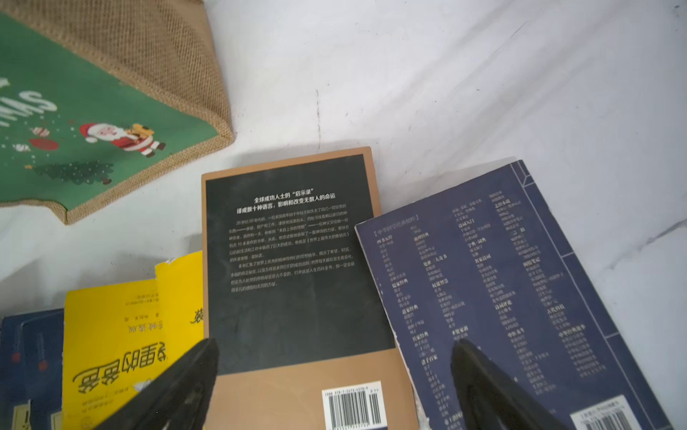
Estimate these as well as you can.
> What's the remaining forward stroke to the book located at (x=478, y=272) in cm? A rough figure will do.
around 7 centimetres
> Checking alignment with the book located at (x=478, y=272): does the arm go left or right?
right
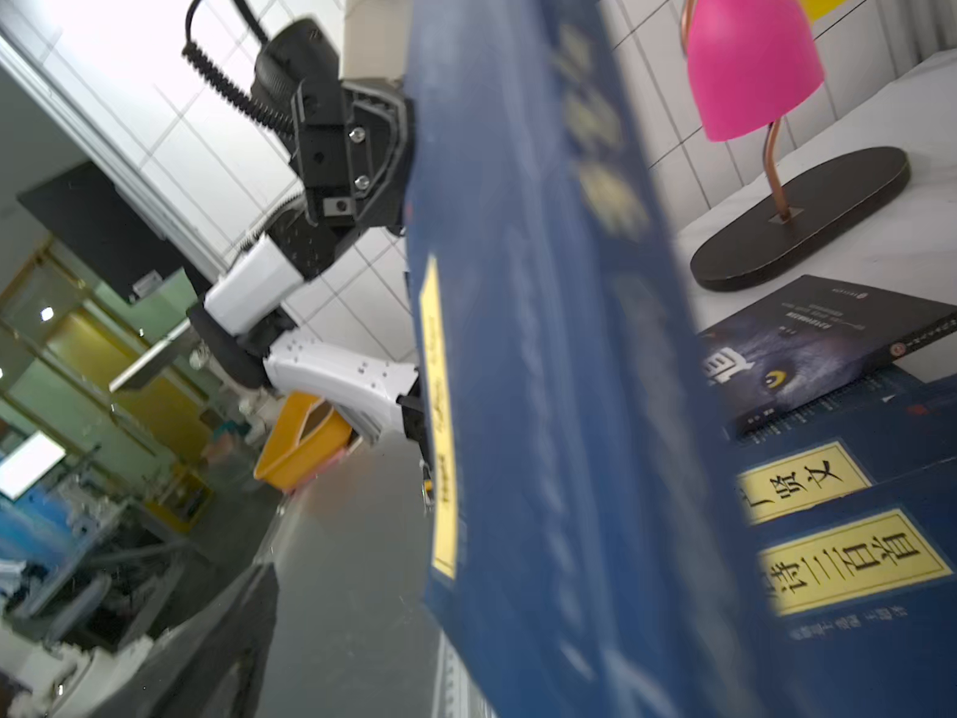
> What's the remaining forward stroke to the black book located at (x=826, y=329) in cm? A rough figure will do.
around 23 centimetres
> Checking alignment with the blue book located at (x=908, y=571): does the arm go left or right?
right
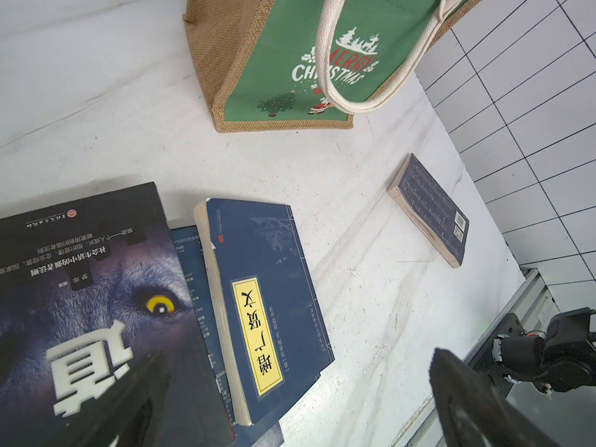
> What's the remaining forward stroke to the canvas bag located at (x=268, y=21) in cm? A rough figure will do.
around 21 centimetres
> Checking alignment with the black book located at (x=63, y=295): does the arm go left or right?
left
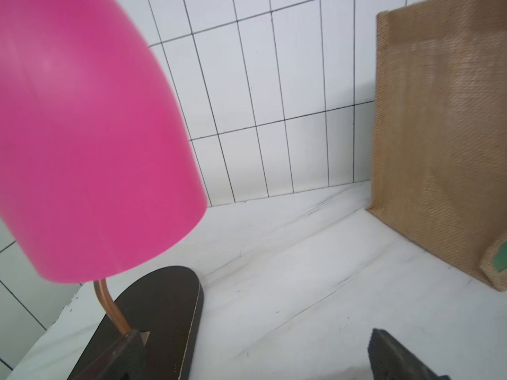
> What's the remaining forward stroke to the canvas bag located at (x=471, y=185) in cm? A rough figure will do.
around 14 centimetres
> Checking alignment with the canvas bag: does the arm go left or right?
right
